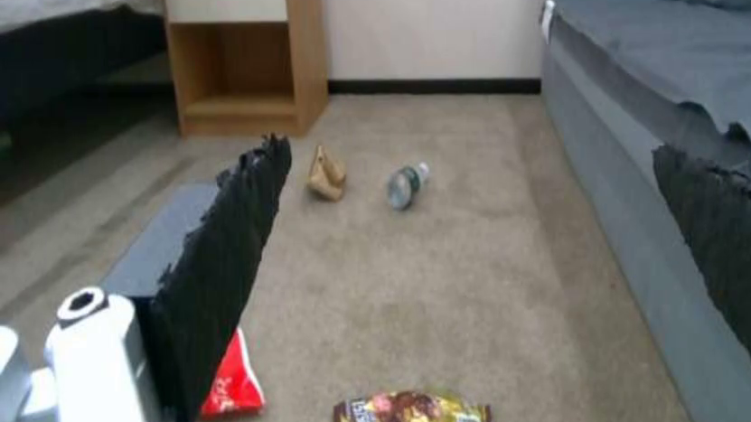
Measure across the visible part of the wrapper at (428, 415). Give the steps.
Physical size ≈ 20.7 cm
Endpoints: (333, 414), (490, 416)
Size in the image = sqrt((490 - 333)^2 + (416 - 414)^2) = 157 px
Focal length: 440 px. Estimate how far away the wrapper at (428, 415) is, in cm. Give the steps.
Depth = focal length * physical size / size in the image = 440 * 20.7 / 157 = 58.0 cm
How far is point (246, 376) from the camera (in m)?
0.618
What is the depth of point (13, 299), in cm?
79.1
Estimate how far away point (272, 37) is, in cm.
161.5
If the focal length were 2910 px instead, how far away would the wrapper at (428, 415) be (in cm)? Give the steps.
Depth = focal length * physical size / size in the image = 2910 * 20.7 / 157 = 383.7 cm
